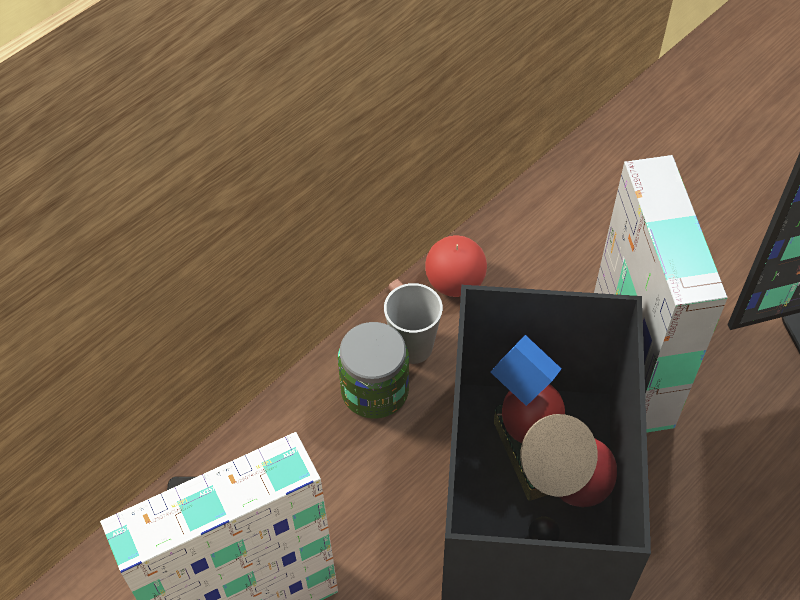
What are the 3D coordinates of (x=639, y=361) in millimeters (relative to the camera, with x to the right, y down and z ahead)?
(256, 66, 1265)

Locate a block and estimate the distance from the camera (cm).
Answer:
(526, 370), 131.5 cm

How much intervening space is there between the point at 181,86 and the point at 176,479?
494 mm

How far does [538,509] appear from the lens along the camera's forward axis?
4.610 ft

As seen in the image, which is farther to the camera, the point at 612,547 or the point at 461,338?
the point at 461,338

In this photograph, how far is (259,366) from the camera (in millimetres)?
2132

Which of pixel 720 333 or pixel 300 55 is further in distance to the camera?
pixel 300 55

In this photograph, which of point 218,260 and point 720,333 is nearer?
point 720,333

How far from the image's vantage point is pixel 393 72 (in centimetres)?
185.9

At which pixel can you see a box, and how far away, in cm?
(665, 279), 123.5 cm

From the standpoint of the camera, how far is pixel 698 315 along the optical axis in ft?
4.066

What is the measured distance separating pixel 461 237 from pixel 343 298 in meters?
0.701

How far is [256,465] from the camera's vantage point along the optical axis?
1104 mm

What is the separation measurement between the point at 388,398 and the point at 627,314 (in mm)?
307

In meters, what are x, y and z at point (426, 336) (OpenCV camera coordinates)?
(0.033, 0.045, 1.455)

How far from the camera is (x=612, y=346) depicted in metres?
1.393

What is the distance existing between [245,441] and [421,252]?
0.957m

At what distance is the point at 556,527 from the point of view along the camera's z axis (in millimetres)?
1361

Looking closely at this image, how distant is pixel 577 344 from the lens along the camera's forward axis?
1.396 m
